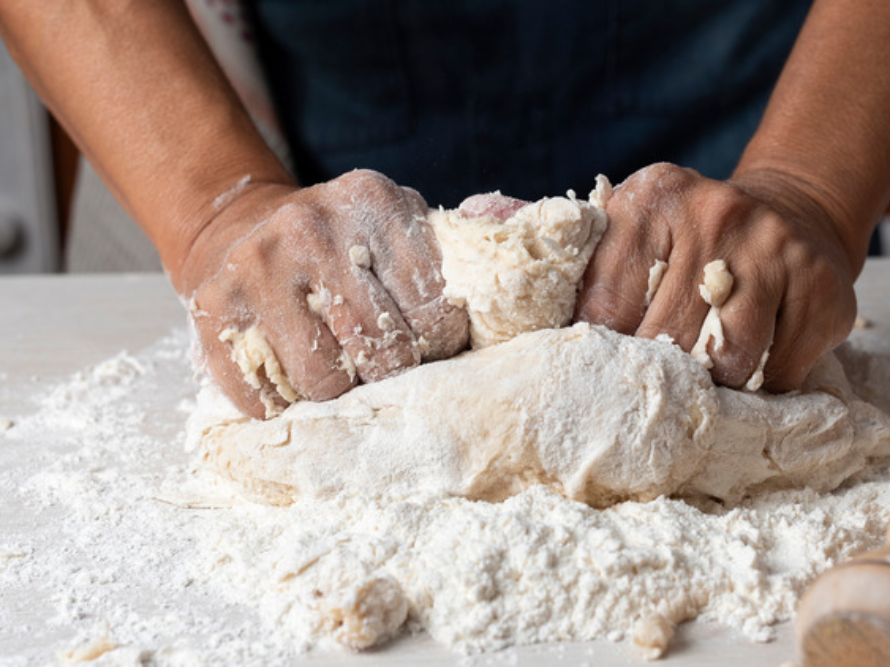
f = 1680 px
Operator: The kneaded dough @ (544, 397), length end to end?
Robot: 24.0 cm
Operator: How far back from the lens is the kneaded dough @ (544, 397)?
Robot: 57.7 cm
